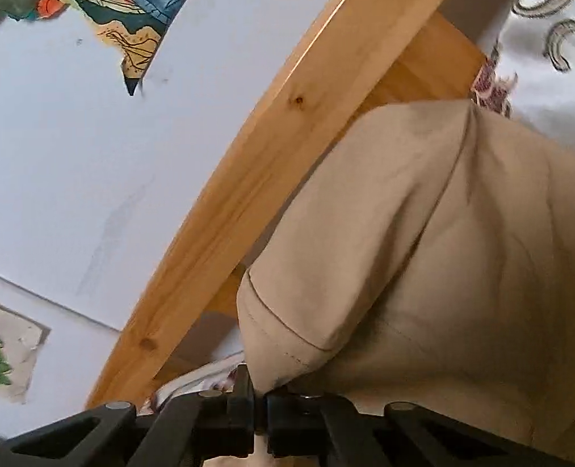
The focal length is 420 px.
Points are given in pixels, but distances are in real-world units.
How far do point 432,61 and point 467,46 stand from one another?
2.8 cm

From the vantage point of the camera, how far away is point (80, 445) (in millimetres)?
64

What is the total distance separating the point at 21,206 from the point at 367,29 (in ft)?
1.205

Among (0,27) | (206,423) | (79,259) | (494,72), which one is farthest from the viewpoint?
(79,259)

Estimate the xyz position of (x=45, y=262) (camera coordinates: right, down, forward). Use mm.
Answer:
(-273, 28, 426)

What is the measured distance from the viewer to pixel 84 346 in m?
0.510

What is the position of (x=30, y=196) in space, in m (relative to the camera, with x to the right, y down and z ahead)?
(-0.259, -0.043, 0.376)

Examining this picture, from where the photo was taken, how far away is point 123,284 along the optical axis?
44.9 centimetres

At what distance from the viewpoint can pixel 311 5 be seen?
11.44 inches

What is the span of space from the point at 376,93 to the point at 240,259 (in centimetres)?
17.3

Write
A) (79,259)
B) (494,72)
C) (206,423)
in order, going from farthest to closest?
(79,259)
(494,72)
(206,423)

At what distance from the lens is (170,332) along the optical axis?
40.2 centimetres

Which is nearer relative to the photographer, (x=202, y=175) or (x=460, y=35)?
(x=460, y=35)

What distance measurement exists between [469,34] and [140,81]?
0.830 ft

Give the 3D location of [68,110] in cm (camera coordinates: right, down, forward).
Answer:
(-19.0, -11.2, 33.0)

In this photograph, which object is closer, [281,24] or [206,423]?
[206,423]

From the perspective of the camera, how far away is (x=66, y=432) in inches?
2.76

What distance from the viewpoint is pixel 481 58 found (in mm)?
251

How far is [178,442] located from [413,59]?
26.4cm

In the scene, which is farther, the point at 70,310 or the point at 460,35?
the point at 70,310

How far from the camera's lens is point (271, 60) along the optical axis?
316mm

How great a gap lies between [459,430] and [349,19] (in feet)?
0.792

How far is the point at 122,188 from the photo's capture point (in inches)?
14.94
